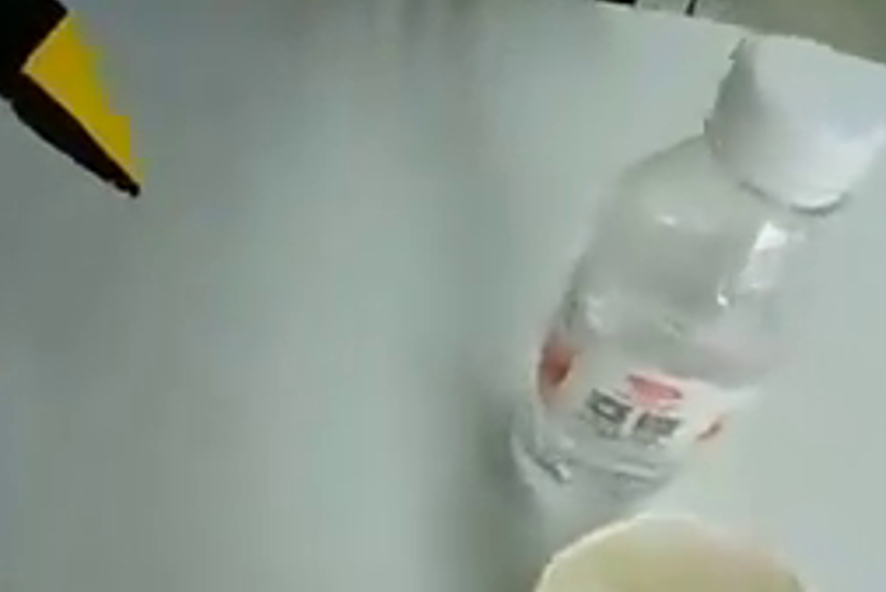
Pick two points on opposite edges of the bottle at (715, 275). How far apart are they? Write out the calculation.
Actual span ≈ 4.5 cm
Opposite edges: (598, 218), (784, 308)
Span in the image = √((784 - 598)² + (308 - 218)²) = 207 px
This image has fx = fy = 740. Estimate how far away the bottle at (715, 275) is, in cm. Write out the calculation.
Depth = focal length × actual span / span in the image = 740 × 4.5 / 207 = 16.1 cm
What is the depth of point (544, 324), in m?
0.290
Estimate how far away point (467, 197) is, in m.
0.316
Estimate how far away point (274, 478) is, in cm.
23.1
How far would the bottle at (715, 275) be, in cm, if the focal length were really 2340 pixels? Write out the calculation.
Depth = focal length × actual span / span in the image = 2340 × 4.5 / 207 = 50.9 cm
